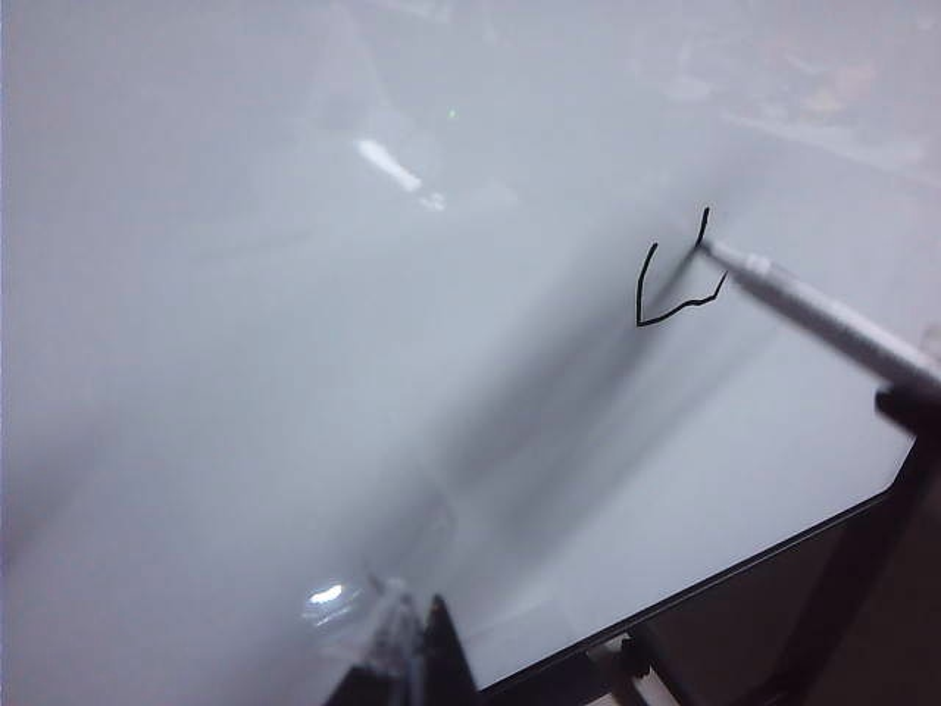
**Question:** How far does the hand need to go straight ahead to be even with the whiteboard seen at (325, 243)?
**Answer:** roughly 144 millimetres

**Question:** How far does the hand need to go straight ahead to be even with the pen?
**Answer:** roughly 156 millimetres

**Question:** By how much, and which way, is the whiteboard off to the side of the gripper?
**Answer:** left 44 millimetres

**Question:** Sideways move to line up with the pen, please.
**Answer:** right 154 millimetres

